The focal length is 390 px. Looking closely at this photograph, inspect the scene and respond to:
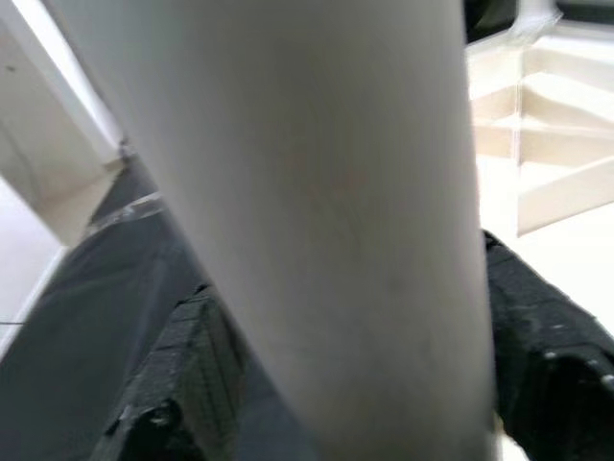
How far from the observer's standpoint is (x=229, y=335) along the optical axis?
77mm

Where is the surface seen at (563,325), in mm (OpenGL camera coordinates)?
(39, -15, -59)

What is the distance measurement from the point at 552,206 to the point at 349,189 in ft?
0.84

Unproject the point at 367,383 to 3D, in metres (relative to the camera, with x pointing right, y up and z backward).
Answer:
(0.009, -0.023, -0.056)

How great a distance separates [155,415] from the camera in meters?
0.06

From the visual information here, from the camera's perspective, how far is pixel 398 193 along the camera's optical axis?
50mm

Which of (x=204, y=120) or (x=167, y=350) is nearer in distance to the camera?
(x=204, y=120)

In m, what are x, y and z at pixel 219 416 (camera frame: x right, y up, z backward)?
(-0.016, -0.034, -0.069)

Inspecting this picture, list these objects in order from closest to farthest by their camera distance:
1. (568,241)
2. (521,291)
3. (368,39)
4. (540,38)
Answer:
1. (368,39)
2. (521,291)
3. (568,241)
4. (540,38)

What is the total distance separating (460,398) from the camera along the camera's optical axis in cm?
6.0

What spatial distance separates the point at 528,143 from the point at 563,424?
30.8cm

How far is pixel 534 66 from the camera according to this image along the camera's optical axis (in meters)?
0.38

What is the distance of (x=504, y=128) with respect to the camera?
340mm

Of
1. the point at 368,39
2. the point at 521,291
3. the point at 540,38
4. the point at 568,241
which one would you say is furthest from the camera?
the point at 540,38

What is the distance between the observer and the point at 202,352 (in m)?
0.07

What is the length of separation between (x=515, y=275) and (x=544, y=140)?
295mm

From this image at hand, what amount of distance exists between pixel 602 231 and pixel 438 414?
229mm

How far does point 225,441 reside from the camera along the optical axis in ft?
0.23

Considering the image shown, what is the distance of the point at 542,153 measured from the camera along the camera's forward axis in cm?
29.9

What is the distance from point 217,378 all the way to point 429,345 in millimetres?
39

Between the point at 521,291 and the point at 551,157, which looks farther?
the point at 551,157

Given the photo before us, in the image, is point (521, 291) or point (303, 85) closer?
point (303, 85)

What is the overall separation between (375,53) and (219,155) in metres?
0.02
